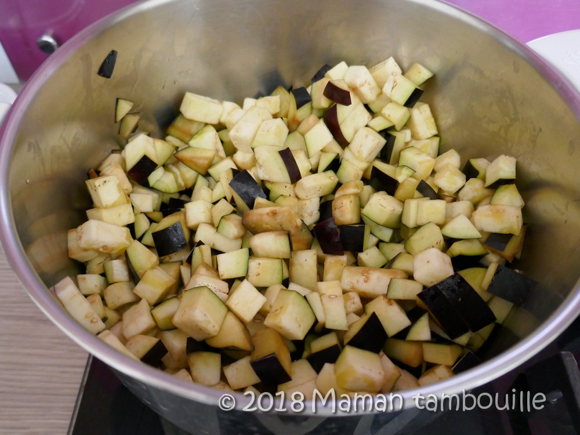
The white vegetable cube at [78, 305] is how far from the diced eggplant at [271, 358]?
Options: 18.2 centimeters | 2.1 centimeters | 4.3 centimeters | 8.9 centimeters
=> 8.9 centimeters
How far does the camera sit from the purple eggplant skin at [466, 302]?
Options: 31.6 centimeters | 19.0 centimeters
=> 31.6 centimeters
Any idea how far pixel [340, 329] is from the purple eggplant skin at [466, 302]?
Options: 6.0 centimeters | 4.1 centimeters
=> 6.0 centimeters
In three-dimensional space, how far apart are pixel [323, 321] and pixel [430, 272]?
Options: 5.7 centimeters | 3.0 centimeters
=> 5.7 centimeters
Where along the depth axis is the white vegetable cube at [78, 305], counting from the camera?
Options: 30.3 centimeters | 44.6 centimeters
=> 30.3 centimeters
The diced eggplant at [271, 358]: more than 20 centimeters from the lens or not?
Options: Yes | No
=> Yes
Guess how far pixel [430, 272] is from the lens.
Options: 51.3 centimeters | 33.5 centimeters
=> 33.5 centimeters
